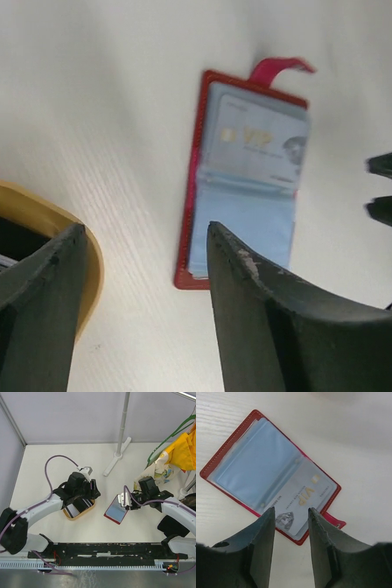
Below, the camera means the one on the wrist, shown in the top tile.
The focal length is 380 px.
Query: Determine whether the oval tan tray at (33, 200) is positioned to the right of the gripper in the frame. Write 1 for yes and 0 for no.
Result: 0
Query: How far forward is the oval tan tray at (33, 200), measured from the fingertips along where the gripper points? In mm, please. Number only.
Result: 52
